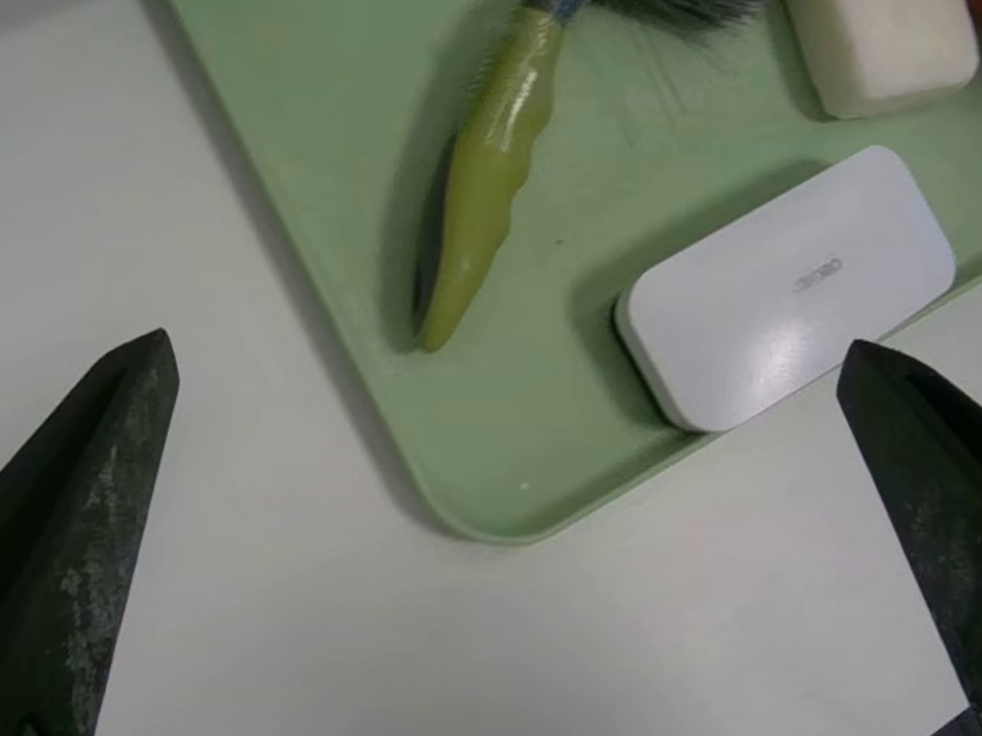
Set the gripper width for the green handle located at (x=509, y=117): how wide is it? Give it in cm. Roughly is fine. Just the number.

2

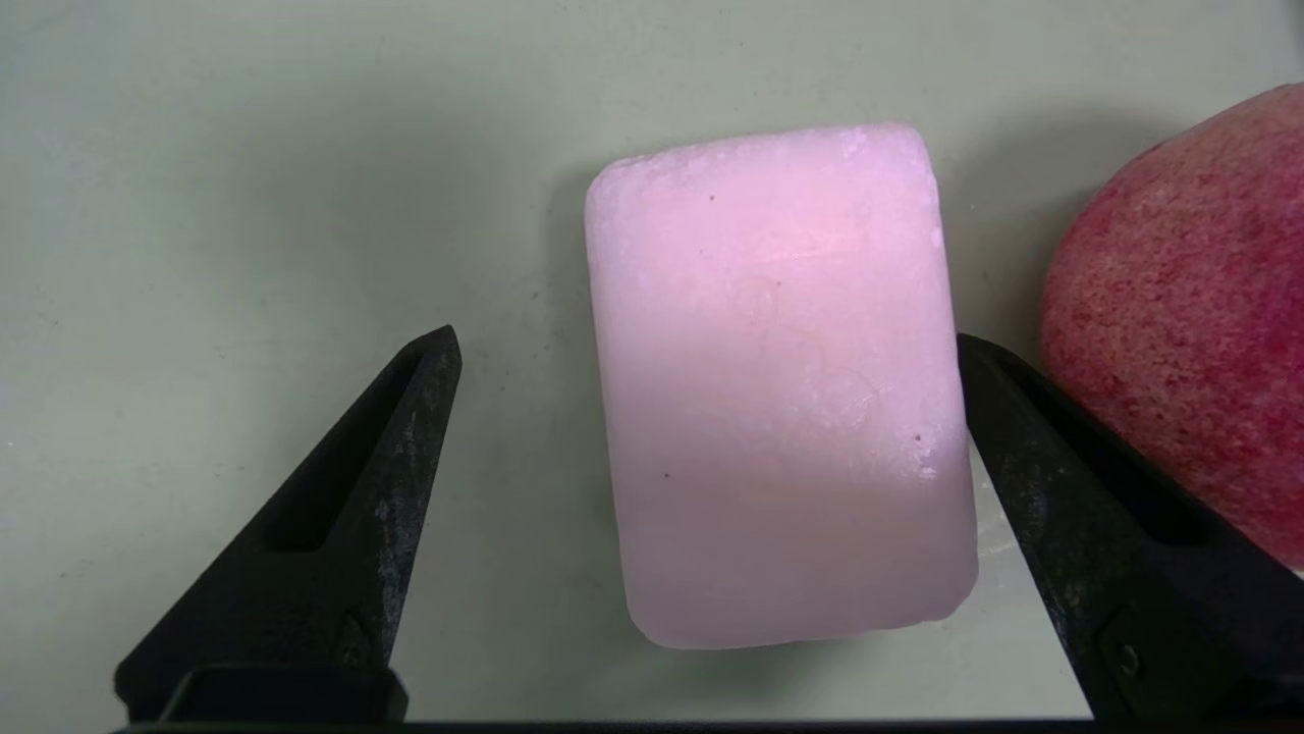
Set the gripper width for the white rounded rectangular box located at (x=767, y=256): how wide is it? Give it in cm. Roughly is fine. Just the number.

6

